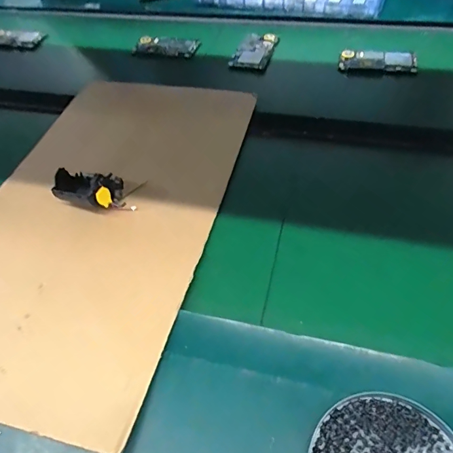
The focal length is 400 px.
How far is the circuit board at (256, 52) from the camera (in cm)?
71.6
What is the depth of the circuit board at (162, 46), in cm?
75.2
